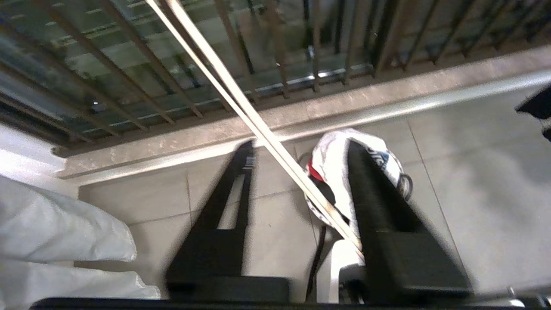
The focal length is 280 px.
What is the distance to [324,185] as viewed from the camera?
107.3 centimetres

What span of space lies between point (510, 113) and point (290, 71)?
1.14 metres

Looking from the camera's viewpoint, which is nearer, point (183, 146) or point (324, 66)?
point (324, 66)

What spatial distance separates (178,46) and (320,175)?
66.9 centimetres

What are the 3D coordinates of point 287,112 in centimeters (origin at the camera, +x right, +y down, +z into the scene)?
(5.1, -20.1, 125.3)

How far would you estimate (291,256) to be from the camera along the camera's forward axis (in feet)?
4.38

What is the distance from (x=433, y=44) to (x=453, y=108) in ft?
1.51

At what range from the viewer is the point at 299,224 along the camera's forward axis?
1.37 metres

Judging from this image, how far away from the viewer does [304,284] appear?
1287mm

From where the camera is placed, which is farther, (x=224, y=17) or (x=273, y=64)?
(x=273, y=64)

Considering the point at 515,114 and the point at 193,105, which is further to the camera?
the point at 515,114

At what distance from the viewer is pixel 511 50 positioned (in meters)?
1.15

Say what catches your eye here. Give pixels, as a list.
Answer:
- hanger (249, 107)

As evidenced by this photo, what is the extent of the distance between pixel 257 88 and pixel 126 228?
752 mm

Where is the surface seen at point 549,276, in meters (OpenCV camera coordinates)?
(1.215, 0.530, 1.223)

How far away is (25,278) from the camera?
591 millimetres

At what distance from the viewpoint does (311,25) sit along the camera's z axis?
875 millimetres

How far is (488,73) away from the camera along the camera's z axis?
1182mm
